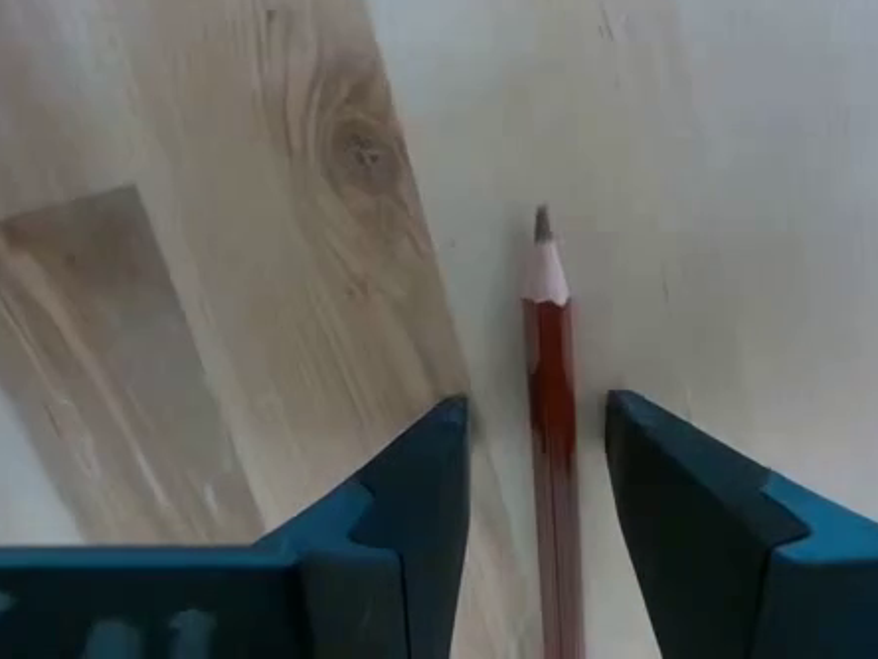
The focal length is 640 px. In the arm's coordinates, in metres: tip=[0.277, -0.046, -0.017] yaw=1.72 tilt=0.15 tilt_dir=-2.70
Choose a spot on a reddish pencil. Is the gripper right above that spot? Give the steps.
Reddish pencil: at (546, 299)
Going straight down, the gripper lands at: (535, 421)
Offset right in the image ≈ 0.001 m
Offset up in the image ≈ 0.021 m
Image right, in the arm's axes = (cos(yaw), sin(yaw)) = (cos(1.72), sin(1.72)) = (-0.149, 0.989)
Image up, in the arm's axes = (-sin(yaw), cos(yaw)) = (-0.989, -0.149)
Move = offset right × image right + offset up × image up = 0.001 × (-0.149, 0.989) + 0.021 × (-0.989, -0.149) = (-0.021, -0.002) m
Goal = tip + move = (0.277, -0.046) + (-0.021, -0.002) = (0.256, -0.048) m
Length of the move = √((-0.021)² + (-0.002)²) = 0.021 m
Lined up (within 0.02 m)? 0.021 ≥ 0.02, so no
